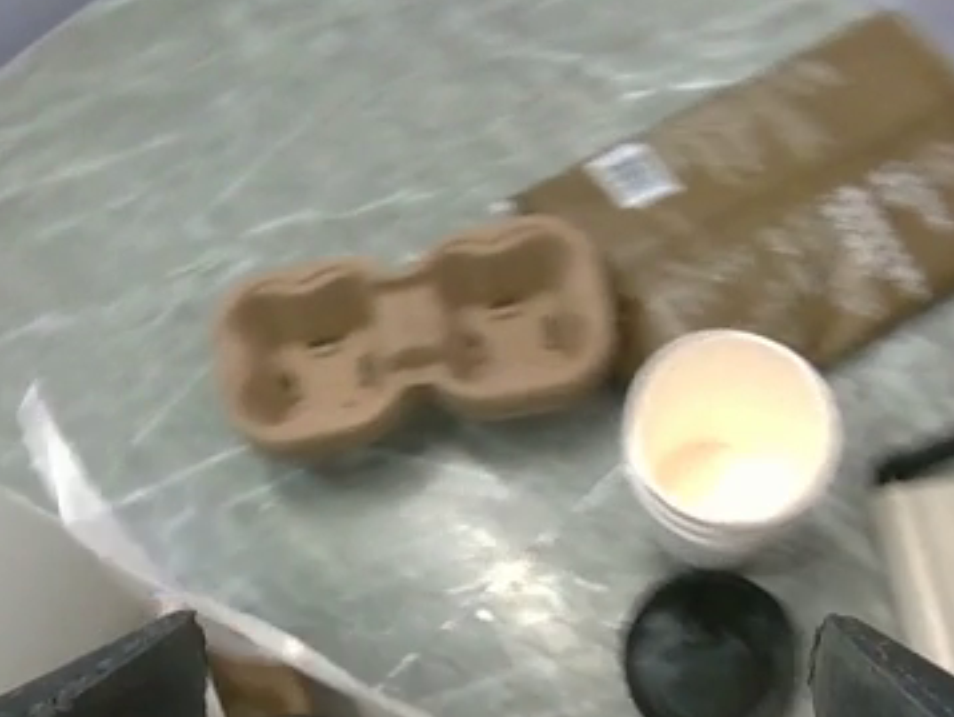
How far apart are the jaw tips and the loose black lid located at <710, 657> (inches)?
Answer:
It's 16.6 inches.
